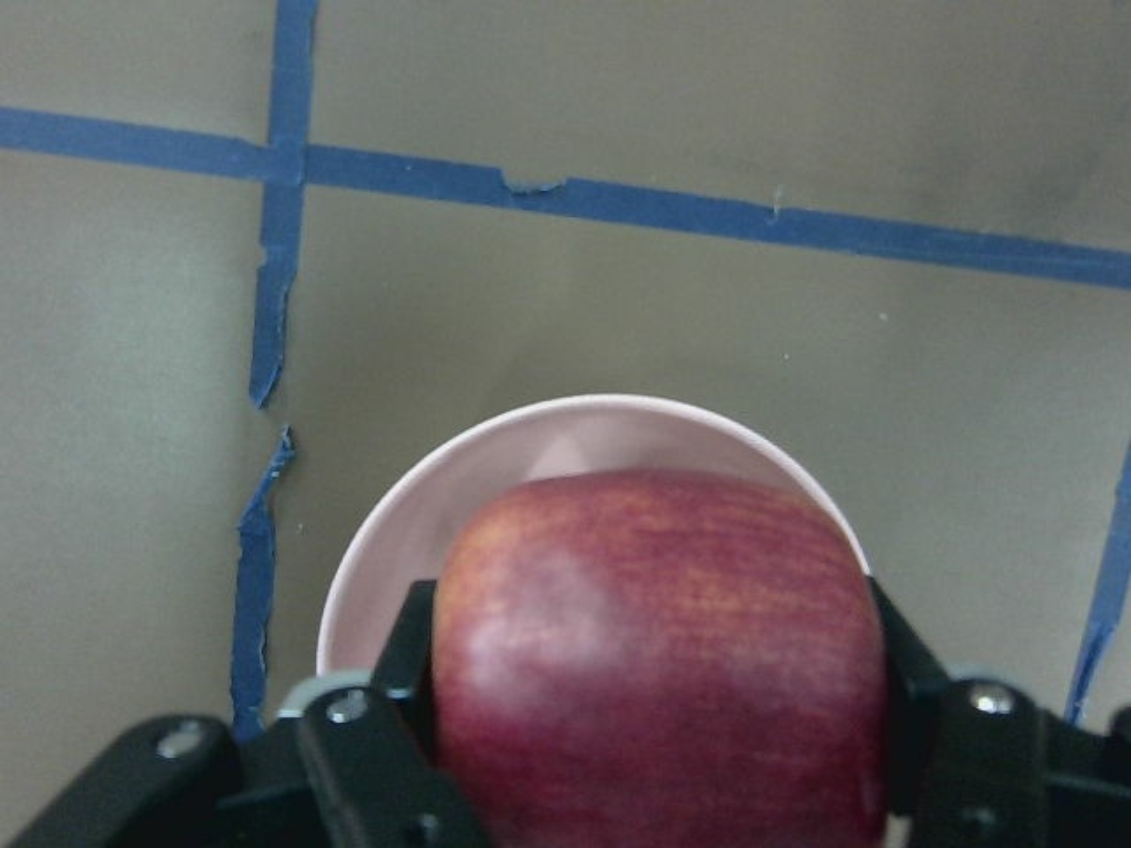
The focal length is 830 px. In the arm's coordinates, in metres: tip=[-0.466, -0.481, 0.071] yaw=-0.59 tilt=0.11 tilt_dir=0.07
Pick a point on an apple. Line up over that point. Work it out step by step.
Apple: pixel (658, 649)
Going straight down, the gripper lands at: (639, 621)
Offset right in the picture ≈ -0.004 m
Offset up in the picture ≈ 0.014 m (as if seen from straight overhead; perspective puts the point's pixel below the landing spot)
Picture right, in the arm's axes = (cos(yaw), sin(yaw)) = (cos(-0.59), sin(-0.59)) = (0.831, -0.556)
Picture up, in the arm's axes = (-sin(yaw), cos(yaw)) = (0.556, 0.831)
Move = offset right × picture right + offset up × picture up = -0.004 × (0.831, -0.556) + 0.014 × (0.556, 0.831) = (0.004, 0.014) m
Goal = tip + move = (-0.466, -0.481) + (0.004, 0.014) = (-0.462, -0.467) m
Distance to move = √(0.004² + 0.014²) = 0.015 m
Lined up already (within 0.02 m)? 0.015 < 0.02, so yes
